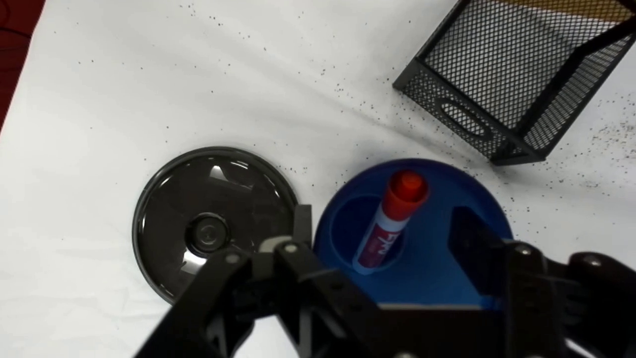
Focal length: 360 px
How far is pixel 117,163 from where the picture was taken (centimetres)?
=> approximately 26.5 centimetres
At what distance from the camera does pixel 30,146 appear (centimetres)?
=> approximately 26.5 centimetres
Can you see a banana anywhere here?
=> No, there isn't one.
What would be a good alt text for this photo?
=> A robot gripper hovers over a white surface with a red-capped marker on a blue object, a dark round lid and a black mesh holder.
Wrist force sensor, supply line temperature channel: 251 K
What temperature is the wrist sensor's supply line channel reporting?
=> 251 K
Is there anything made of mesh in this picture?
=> Yes, there is.
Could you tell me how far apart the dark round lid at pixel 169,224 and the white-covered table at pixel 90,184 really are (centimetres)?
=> approximately 6.7 centimetres
